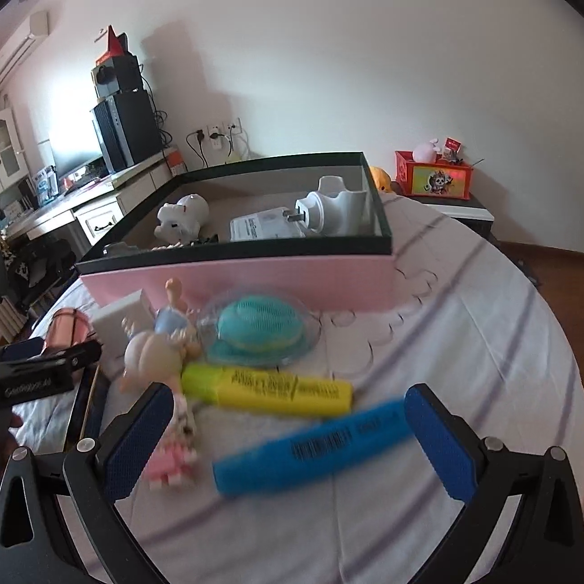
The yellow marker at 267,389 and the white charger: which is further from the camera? The white charger
